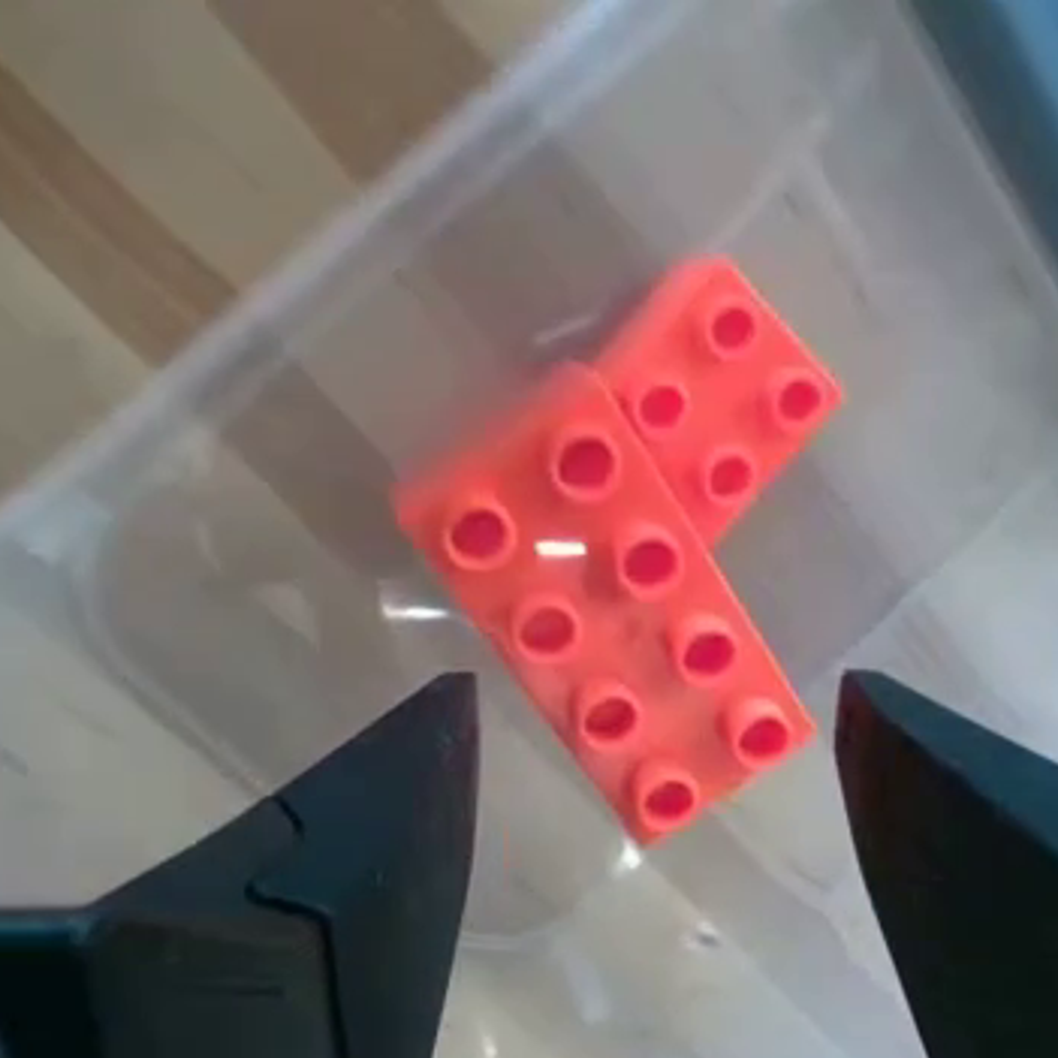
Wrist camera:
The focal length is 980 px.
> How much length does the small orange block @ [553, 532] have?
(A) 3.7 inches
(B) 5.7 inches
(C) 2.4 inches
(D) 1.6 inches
(C) 2.4 inches
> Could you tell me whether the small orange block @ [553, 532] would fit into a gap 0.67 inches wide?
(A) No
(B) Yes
(A) No
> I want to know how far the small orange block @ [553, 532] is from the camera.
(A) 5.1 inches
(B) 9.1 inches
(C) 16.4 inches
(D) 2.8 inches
(A) 5.1 inches
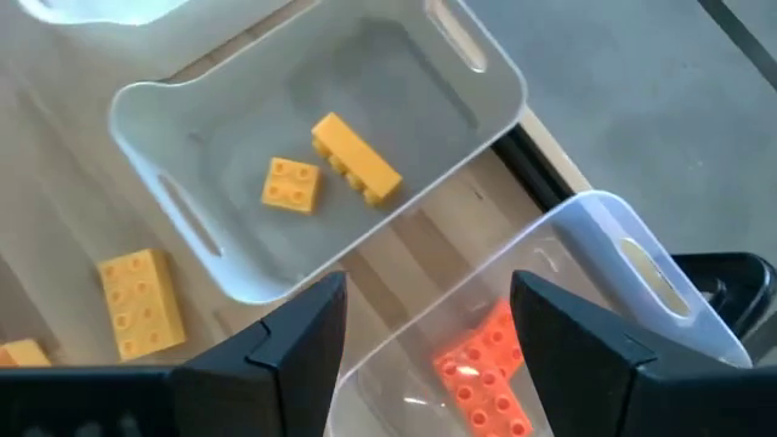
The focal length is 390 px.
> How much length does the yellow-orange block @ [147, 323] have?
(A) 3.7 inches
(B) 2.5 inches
(B) 2.5 inches
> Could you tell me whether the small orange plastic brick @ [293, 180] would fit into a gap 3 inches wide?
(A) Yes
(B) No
(A) Yes
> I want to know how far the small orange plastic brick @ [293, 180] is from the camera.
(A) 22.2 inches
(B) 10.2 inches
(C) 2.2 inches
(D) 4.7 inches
(B) 10.2 inches
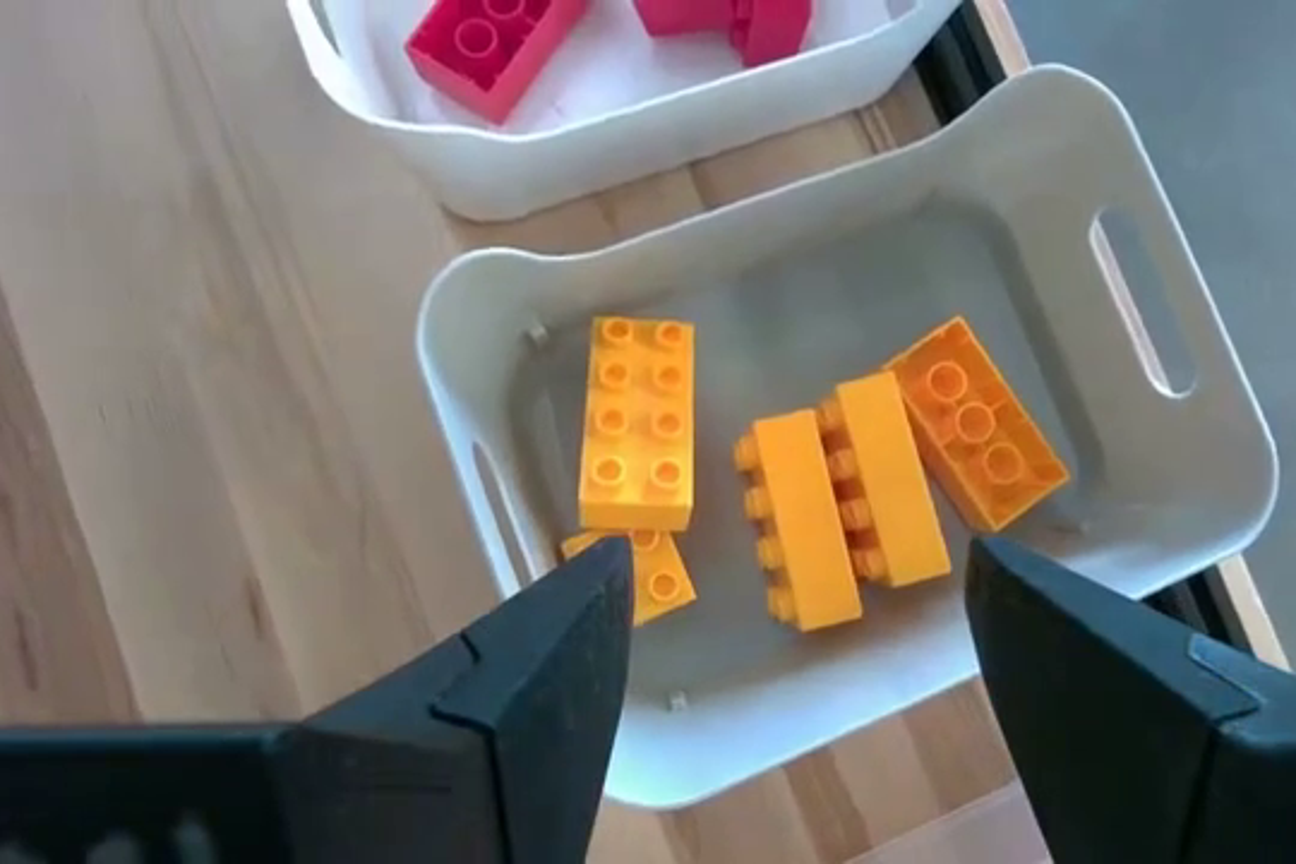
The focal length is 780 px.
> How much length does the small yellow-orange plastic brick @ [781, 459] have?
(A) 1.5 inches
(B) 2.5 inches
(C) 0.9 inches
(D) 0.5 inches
(B) 2.5 inches
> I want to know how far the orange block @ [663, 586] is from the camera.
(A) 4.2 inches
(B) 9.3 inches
(B) 9.3 inches
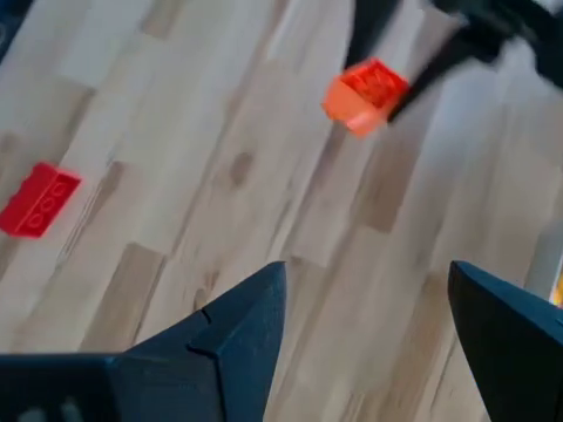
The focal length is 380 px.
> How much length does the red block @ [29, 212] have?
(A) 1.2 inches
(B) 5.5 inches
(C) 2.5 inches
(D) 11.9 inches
(C) 2.5 inches
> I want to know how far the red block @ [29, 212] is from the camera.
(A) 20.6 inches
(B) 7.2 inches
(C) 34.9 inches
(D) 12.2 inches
(D) 12.2 inches
